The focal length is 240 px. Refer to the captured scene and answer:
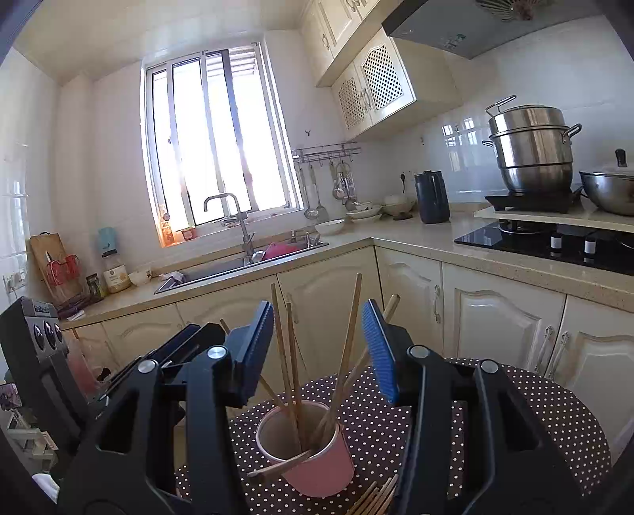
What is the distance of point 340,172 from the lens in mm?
1532

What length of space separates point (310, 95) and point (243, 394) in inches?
67.27

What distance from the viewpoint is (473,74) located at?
74.6cm

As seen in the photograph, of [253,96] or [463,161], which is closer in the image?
[463,161]

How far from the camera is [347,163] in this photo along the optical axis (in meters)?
1.538

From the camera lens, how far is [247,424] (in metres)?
0.290

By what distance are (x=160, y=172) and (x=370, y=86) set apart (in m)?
1.355

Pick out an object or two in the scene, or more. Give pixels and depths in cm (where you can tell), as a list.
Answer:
- dark polka-dot cloth (561, 418)
- sink (238, 266)
- pink cup (317, 460)
- dark kettle (432, 196): 94.8 cm

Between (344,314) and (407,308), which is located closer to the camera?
(407,308)

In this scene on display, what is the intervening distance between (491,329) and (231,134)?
166.1 cm

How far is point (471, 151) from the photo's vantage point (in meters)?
0.975

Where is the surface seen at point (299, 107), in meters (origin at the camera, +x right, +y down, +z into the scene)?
(-0.119, -0.894, 1.414)

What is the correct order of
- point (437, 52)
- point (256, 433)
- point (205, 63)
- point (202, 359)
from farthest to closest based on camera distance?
point (205, 63) > point (437, 52) > point (256, 433) > point (202, 359)

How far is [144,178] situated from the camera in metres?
1.165

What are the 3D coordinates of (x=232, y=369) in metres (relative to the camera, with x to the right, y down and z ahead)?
(-0.029, 0.043, 0.072)

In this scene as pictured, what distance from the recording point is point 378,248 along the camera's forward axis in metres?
0.992

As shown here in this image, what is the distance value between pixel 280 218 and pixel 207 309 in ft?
2.511

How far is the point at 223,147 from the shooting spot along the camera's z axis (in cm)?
140.4
